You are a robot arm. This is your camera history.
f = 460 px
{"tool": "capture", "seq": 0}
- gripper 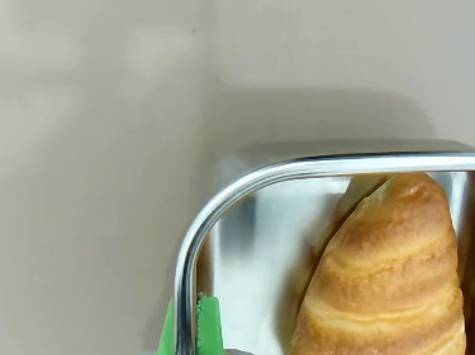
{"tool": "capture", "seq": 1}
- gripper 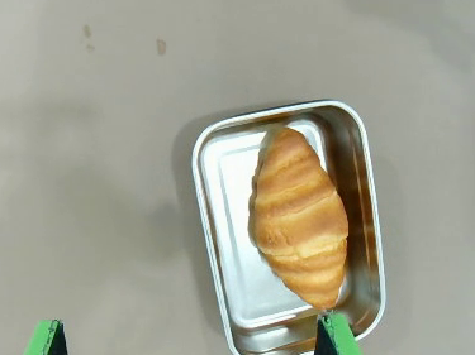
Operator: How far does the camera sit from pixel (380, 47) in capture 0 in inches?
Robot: 7.1 inches
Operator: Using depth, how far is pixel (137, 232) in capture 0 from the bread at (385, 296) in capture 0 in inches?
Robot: 4.1 inches
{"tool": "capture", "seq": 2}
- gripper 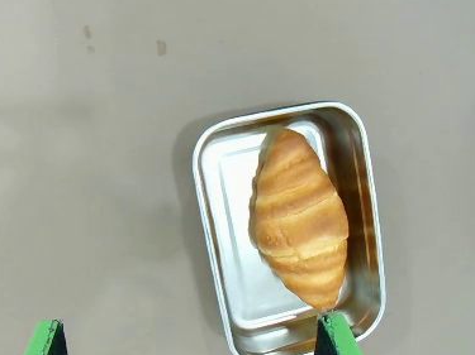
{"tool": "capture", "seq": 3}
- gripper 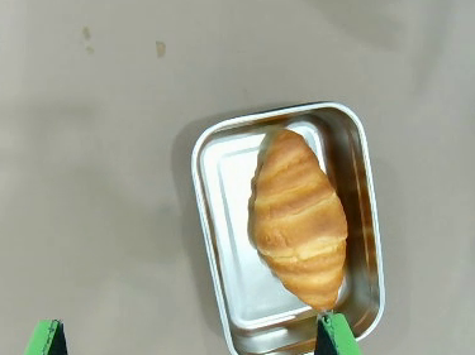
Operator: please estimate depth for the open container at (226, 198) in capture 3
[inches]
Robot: 14.2 inches
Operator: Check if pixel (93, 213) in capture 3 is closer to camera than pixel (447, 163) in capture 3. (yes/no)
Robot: yes
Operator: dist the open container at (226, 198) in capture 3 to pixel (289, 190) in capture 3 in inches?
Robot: 2.2 inches
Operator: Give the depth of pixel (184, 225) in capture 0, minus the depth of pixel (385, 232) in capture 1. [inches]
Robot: -7.9 inches
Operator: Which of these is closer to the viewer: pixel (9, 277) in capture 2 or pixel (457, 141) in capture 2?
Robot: pixel (9, 277) in capture 2
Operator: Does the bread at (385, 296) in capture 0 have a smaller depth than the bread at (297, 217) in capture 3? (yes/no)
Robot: yes
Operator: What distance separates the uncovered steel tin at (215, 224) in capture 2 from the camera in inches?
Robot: 14.1 inches
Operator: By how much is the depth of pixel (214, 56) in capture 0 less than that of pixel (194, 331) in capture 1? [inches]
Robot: 7.5 inches
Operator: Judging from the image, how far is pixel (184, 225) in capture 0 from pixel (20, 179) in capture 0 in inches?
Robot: 2.9 inches
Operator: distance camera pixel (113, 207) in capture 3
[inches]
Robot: 13.6 inches
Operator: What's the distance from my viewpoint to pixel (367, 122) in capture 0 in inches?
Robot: 7.4 inches
